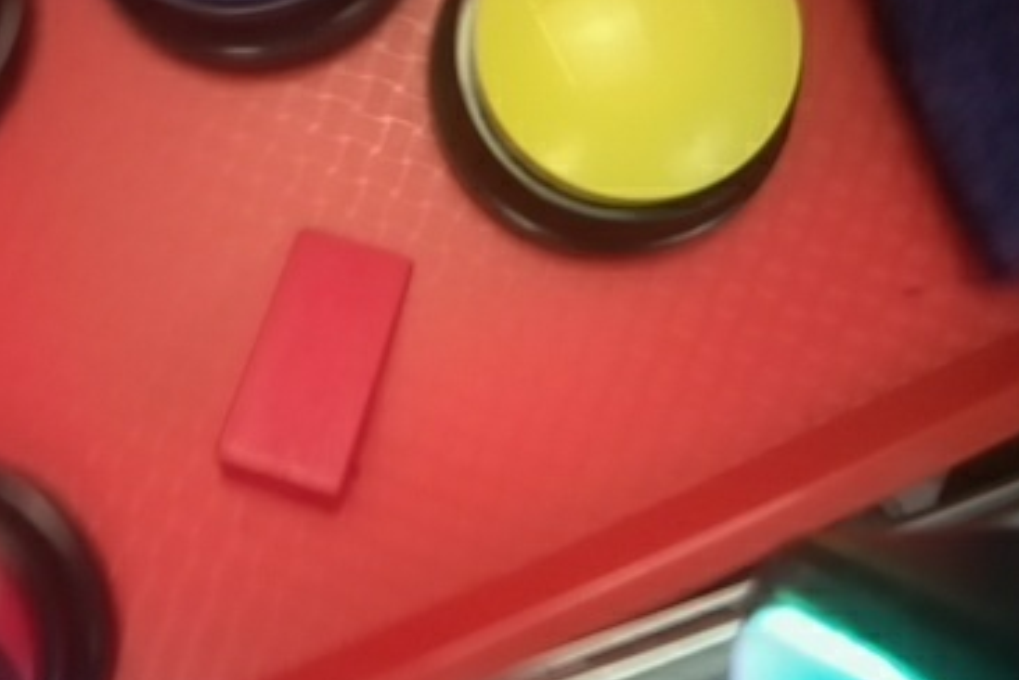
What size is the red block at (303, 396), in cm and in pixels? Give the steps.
Physical size ≈ 5.9 cm
Opposite edges: (276, 484), (352, 242)
Size in the image = √((352 − 276)² + (484 − 242)²) = 254 px
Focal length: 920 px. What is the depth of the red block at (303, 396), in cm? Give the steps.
Depth = focal length × physical size ÷ size in the image = 920 × 5.9 ÷ 254 = 21.4 cm
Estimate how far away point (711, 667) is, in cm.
20.2
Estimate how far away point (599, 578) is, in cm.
20.9
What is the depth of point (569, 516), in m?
0.22
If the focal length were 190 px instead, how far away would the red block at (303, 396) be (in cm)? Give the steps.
Depth = focal length × physical size ÷ size in the image = 190 × 5.9 ÷ 254 = 4.4 cm
